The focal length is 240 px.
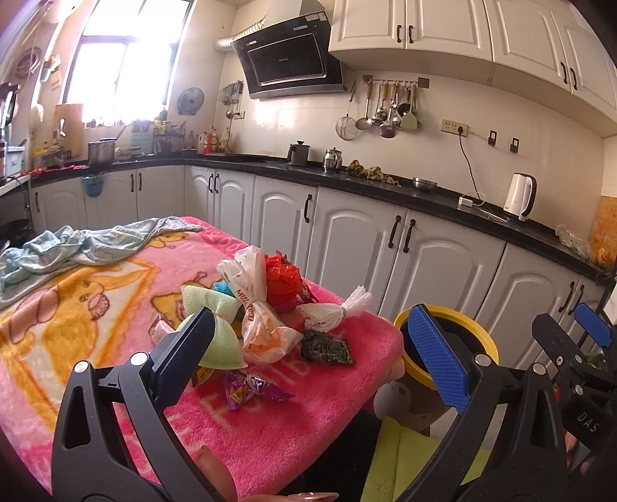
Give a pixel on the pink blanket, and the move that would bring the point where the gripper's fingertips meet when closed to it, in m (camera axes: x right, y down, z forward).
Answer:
[115,309], offset (-0.329, 0.073, 0.165)

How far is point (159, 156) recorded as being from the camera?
5.137ft

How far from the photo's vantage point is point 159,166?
1438mm

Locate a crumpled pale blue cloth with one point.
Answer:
(73, 247)

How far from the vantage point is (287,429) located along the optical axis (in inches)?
7.66

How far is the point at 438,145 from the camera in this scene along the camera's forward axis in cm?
111.8

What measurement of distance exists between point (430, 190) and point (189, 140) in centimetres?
215.1

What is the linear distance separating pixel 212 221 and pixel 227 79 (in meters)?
1.649

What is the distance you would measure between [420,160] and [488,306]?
889 mm

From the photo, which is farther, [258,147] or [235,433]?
[258,147]

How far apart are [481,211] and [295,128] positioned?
4.518ft

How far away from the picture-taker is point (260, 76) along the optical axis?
153.8 cm

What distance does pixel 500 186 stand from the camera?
95.7 cm

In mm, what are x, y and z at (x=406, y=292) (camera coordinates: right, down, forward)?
(388, 183, 874)

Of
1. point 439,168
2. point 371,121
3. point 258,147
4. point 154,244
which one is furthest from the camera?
point 258,147

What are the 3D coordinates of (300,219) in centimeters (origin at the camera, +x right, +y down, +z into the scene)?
(-3.5, -12.1, 109.6)

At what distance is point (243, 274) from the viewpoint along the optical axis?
326 millimetres

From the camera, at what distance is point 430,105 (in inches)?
42.33

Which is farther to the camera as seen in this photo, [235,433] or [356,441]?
[356,441]
